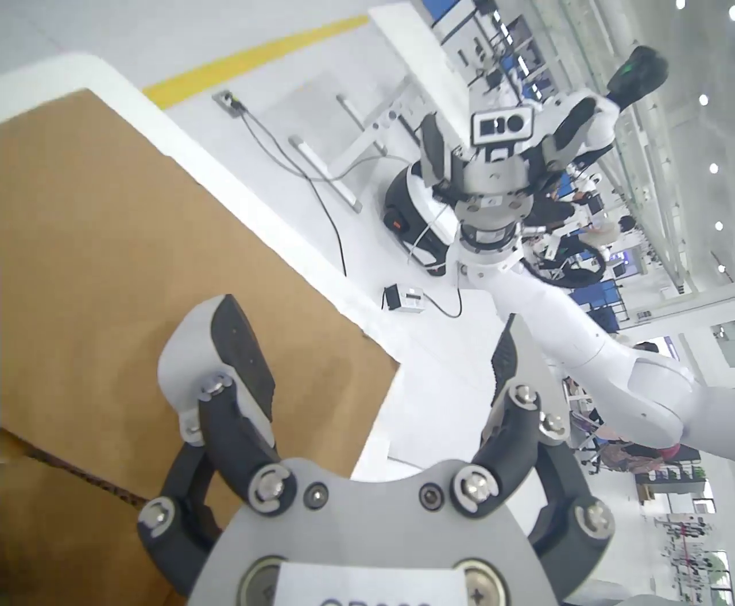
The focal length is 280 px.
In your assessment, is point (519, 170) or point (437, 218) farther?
point (437, 218)

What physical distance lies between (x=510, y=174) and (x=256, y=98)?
147.4 cm

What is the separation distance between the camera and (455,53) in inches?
75.77

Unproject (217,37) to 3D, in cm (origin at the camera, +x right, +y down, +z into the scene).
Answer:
(-73.2, -124.3, 117.8)

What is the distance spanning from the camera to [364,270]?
4.704 ft

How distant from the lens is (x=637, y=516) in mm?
3599

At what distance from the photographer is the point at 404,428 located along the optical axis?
132.9 cm

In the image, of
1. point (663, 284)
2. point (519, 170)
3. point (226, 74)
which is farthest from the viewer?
point (663, 284)

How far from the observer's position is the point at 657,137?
4559 mm

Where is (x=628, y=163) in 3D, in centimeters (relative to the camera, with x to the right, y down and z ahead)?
(514.8, -283.2, 514.7)

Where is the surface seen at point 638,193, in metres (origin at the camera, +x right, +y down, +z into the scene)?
(5.394, -2.253, 5.197)

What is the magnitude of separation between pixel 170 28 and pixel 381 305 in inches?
59.34

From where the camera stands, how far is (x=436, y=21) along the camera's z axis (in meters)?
4.855

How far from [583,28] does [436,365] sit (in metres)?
8.323

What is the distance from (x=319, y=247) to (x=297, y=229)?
0.411 feet

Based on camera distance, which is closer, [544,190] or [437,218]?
[544,190]

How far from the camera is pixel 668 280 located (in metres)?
4.938

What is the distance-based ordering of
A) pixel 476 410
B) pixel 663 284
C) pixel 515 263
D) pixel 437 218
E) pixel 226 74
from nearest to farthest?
pixel 515 263, pixel 226 74, pixel 437 218, pixel 476 410, pixel 663 284

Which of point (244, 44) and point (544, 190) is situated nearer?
point (544, 190)

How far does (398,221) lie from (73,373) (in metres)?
1.608

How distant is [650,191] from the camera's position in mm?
5024

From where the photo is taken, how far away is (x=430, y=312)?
178.4 centimetres

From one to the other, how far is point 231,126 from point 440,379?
5.379ft
